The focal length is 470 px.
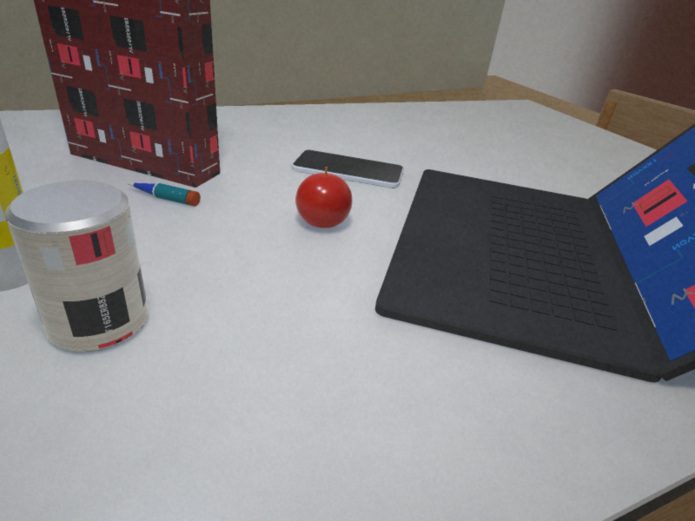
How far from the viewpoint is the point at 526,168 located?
775mm

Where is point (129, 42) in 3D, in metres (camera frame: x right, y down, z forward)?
(-0.248, -0.248, 0.529)

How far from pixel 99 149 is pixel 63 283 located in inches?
15.14

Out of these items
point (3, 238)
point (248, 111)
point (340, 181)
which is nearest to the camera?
point (3, 238)

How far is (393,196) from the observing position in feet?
2.079

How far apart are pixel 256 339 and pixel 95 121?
420mm

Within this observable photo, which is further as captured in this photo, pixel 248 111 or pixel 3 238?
pixel 248 111

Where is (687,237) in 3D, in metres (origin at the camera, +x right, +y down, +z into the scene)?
(0.331, -0.022, 0.453)

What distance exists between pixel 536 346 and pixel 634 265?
184 mm

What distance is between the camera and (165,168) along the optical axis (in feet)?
1.974

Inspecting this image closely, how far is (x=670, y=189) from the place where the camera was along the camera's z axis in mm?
527

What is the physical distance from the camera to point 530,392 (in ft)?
1.173

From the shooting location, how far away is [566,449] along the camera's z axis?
317mm

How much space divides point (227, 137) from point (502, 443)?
63.5 cm

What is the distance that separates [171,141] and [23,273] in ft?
0.798

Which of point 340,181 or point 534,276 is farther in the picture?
point 340,181

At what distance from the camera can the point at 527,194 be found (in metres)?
0.654

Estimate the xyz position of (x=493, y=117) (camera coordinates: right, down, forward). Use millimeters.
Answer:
(325, -317, 1033)

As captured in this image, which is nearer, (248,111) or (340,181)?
(340,181)

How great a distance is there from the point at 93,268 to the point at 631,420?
39.8 cm

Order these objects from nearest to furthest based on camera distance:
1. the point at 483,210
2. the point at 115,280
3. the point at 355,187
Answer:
the point at 115,280
the point at 483,210
the point at 355,187

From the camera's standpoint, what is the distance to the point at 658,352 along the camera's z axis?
38.7cm

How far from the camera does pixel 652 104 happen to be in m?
1.208
